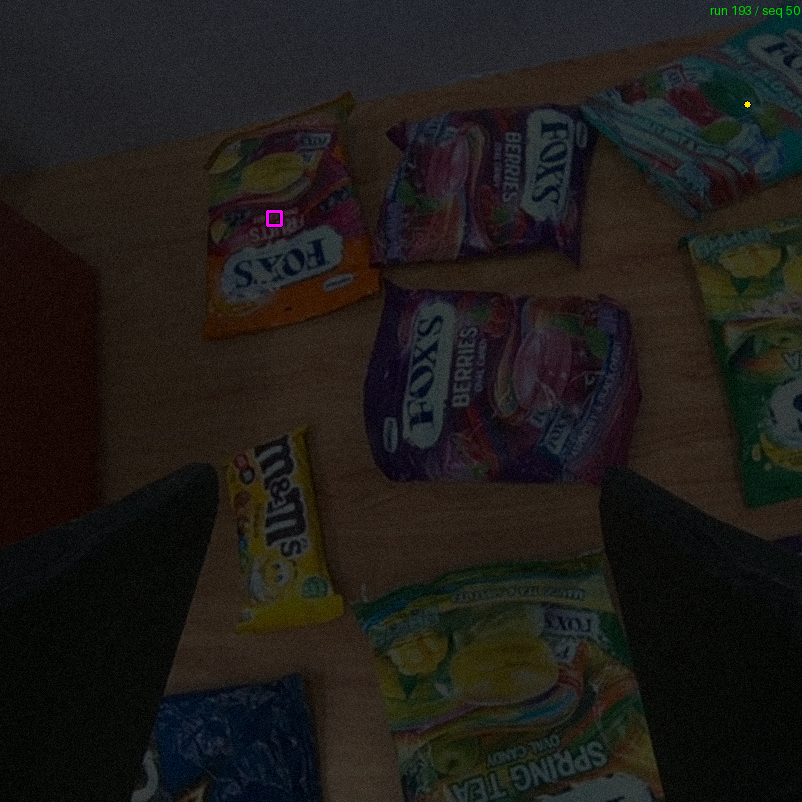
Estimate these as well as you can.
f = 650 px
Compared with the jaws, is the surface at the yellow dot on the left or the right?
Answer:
right
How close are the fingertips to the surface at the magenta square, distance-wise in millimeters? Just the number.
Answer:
378
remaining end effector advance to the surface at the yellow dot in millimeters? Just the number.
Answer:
330
